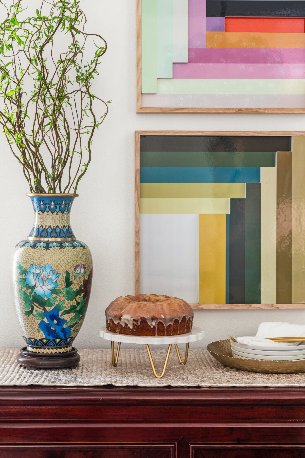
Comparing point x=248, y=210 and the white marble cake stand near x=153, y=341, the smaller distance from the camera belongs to the white marble cake stand near x=153, y=341.
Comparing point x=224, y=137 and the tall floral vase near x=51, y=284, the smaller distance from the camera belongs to the tall floral vase near x=51, y=284.
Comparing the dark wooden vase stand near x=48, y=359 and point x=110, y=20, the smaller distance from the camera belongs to the dark wooden vase stand near x=48, y=359.
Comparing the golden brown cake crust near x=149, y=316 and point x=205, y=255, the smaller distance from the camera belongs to the golden brown cake crust near x=149, y=316.
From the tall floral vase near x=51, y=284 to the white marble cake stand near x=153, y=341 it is 33.1 cm.
